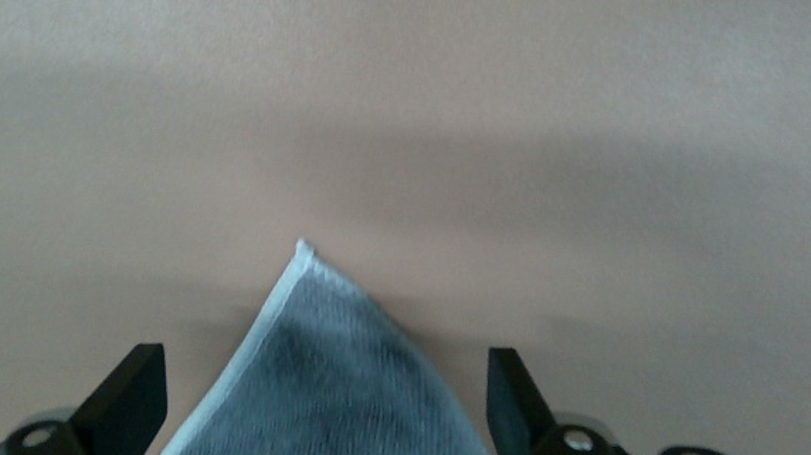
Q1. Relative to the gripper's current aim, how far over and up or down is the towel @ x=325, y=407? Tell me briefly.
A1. Move the gripper 0.003 m left and 0.022 m down.

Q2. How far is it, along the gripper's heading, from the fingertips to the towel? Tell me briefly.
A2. Approx. 0.012 m.

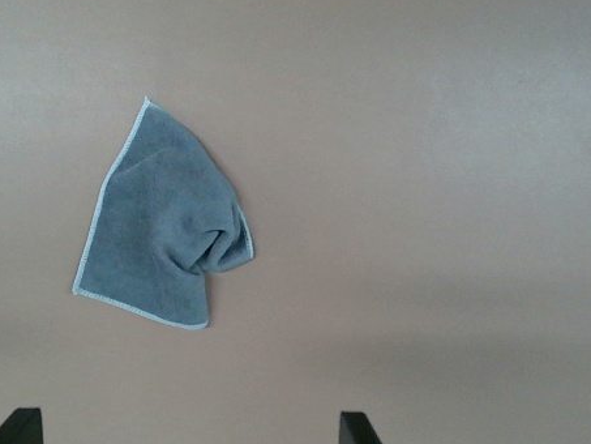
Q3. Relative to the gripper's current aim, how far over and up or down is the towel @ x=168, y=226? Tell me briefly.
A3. Move the gripper 0.048 m left and 0.030 m up.

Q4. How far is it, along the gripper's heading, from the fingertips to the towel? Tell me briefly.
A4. Approx. 0.363 m.

